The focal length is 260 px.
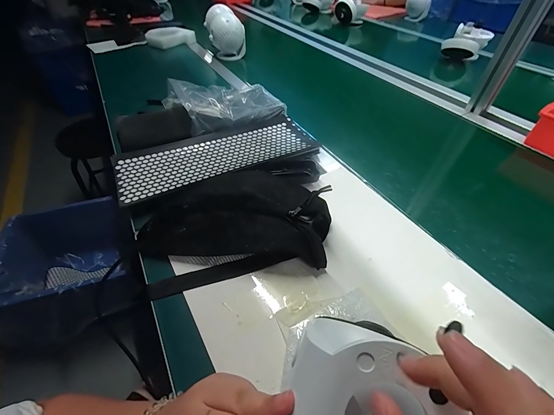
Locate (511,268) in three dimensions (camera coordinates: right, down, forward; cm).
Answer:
(32.9, 8.6, 37.0)

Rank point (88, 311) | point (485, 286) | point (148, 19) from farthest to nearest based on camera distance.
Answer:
point (148, 19)
point (88, 311)
point (485, 286)

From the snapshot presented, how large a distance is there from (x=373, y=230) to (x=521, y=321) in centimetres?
19.7

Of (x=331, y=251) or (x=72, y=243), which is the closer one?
(x=331, y=251)

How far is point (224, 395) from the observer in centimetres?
19.1

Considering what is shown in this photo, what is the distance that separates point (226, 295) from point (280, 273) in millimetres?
76

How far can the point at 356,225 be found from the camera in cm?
40.2

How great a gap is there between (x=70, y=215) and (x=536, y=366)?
4.435ft

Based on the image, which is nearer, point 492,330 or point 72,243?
point 492,330

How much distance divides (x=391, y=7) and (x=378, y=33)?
300mm

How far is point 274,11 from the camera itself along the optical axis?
1.82 metres

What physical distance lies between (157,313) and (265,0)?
2.02 metres

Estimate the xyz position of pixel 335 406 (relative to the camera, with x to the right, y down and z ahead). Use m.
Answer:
(0.036, 0.120, 0.159)

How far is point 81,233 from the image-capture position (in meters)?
1.11

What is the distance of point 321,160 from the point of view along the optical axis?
0.56 metres

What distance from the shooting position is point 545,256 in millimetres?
643

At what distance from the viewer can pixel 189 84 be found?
622mm

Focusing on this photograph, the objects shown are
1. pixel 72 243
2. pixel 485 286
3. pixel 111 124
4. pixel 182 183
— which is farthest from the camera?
pixel 72 243

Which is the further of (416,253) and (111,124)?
(111,124)

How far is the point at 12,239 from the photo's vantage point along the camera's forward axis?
1.00 meters

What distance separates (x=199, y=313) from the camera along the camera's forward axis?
32.1 centimetres

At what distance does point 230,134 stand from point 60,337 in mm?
925

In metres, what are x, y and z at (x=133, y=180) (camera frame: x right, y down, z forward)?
(-0.245, -0.046, 0.450)
